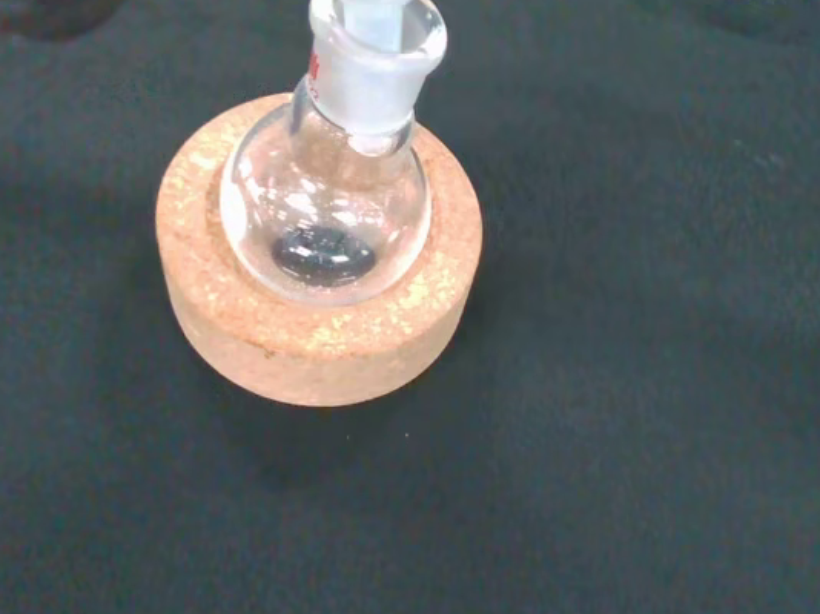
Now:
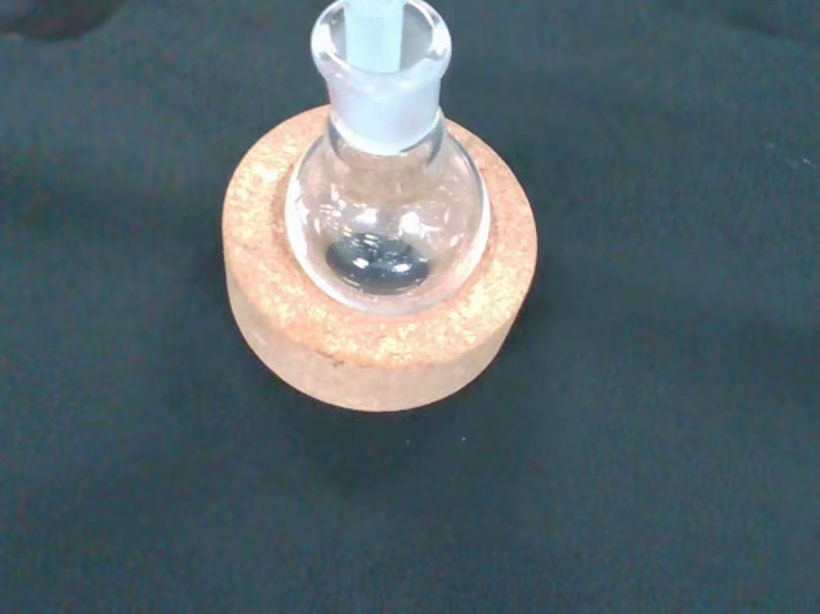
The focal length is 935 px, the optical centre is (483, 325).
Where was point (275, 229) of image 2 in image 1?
[210, 218]
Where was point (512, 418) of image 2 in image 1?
[458, 414]
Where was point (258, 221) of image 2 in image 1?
[192, 210]
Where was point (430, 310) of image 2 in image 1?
[368, 301]
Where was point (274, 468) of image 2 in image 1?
[206, 463]
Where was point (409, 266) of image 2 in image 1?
[348, 256]
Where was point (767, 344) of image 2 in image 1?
[727, 342]
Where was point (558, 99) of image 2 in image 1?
[518, 95]
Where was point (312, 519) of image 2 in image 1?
[244, 516]
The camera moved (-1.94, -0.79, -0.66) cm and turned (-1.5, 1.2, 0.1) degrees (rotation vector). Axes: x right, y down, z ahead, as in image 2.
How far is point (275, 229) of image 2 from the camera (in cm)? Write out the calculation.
In image 1: (210, 218)
Lens distortion: small
Without the rotation = (210, 218) rotated by (1.5, -1.2, -0.1) degrees = (187, 193)
Disparity in x = 187 - 275 = -88 px
Pixels from centre = 187 - 483 = -296 px
Depth = (focal length × move right - pixels from centre × move ahead) / disparity = (935 × (-1.94) - (-296) × (-0.66)) / (-88) = (-1813.9 - 195.36) / (-88) = -2009.26 / (-88) = 22.8 cm
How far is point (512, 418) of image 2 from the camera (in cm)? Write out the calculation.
In image 1: (458, 414)
Lens distortion: small
Without the rotation = (458, 414) rotated by (1.5, -1.2, -0.1) degrees = (439, 389)
Disparity in x = 439 - 512 = -73 px
Pixels from centre = 439 - 483 = -44 px
Depth = (focal length × move right - pixels from centre × move ahead) / disparity = (935 × (-1.94) - (-44) × (-0.66)) / (-73) = (-1813.9 - 29.04) / (-73) = -1842.94 / (-73) = 25.2 cm
